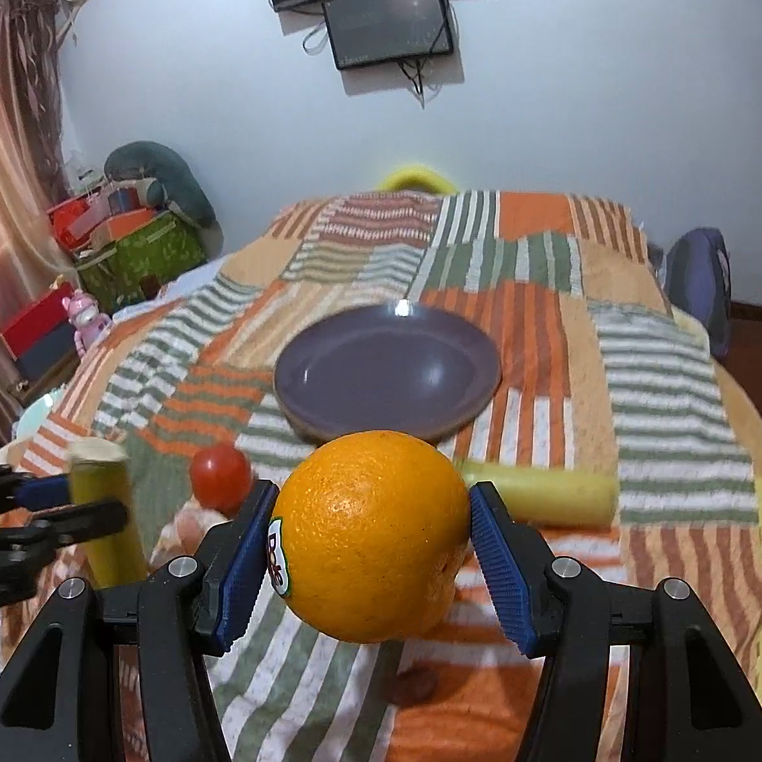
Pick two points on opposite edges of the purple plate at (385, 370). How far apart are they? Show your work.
Actual span ≈ 19.4 cm
Opposite edges: (274, 371), (501, 373)
Span in the image = √((501 − 274)² + (373 − 371)²) = 227 px
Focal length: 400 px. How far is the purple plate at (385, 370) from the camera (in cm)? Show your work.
Distance from the camera = focal length × actual span ÷ span in the image = 400 × 19.4 ÷ 227 = 34.2 cm
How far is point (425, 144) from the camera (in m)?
1.173
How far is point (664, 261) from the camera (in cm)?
58.3
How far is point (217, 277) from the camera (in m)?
0.532
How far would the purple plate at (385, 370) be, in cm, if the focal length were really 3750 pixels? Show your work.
Distance from the camera = focal length × actual span ÷ span in the image = 3750 × 19.4 ÷ 227 = 320.5 cm
